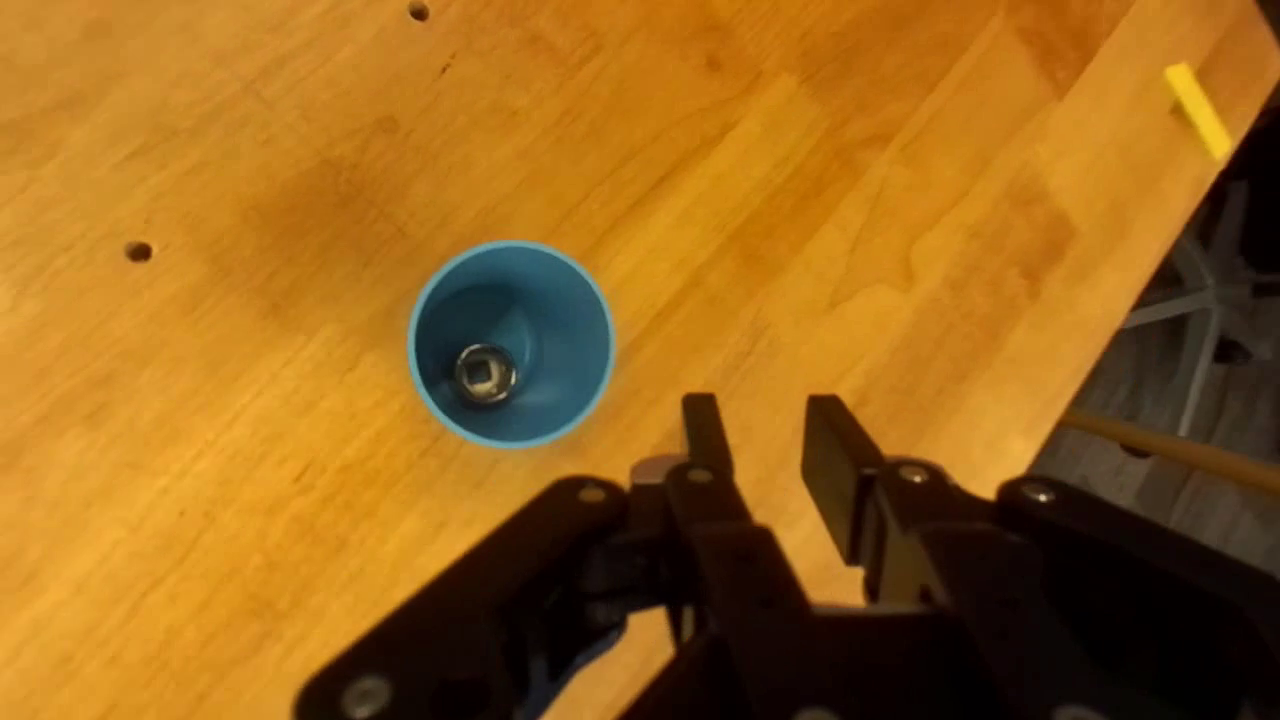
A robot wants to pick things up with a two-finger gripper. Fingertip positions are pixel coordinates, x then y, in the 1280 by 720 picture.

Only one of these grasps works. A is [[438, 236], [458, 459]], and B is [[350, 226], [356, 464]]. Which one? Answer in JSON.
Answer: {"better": "A", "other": "misses"}

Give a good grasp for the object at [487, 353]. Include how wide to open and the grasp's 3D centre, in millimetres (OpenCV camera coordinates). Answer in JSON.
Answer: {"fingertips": [[510, 461], [535, 232]], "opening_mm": 85, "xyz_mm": [-44, -6, 271]}

